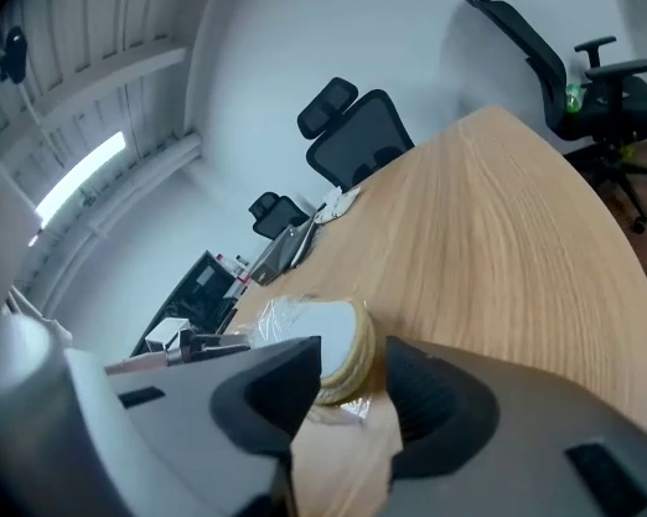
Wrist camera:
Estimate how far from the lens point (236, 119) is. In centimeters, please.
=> 154.9
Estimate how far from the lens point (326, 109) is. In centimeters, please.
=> 80.8
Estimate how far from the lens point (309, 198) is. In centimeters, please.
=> 199.3
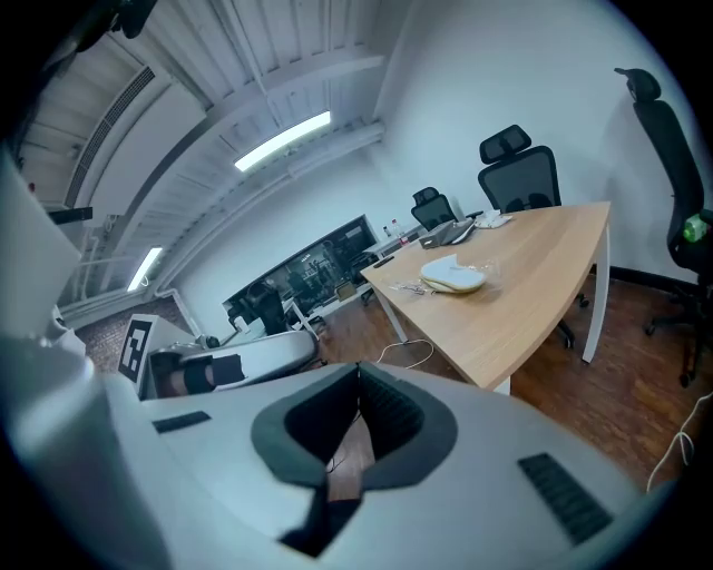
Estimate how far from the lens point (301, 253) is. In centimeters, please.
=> 313.0
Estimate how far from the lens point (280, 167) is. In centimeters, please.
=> 225.7
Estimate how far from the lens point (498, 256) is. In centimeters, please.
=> 40.8
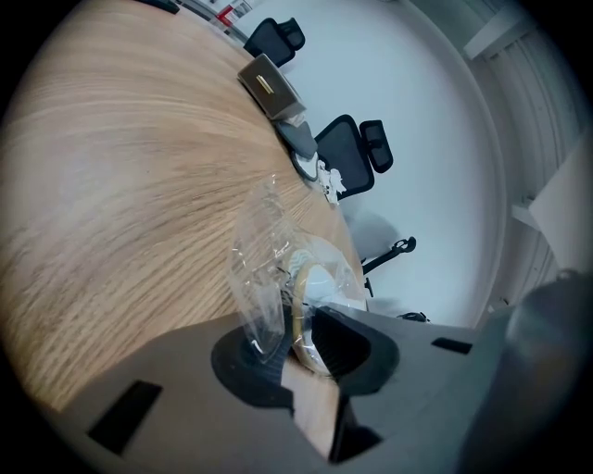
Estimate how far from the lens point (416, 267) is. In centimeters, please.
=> 140.2
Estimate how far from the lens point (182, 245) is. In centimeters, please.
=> 6.2
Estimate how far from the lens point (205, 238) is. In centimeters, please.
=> 7.6
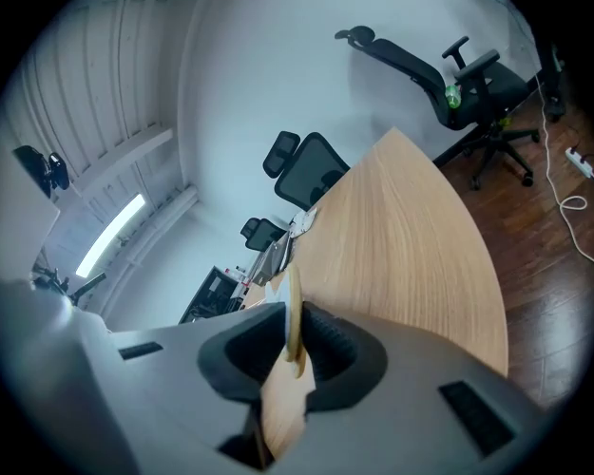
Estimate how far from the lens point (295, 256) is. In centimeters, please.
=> 54.6
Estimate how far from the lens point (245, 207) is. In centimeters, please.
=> 222.3
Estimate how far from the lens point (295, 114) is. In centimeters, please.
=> 101.7
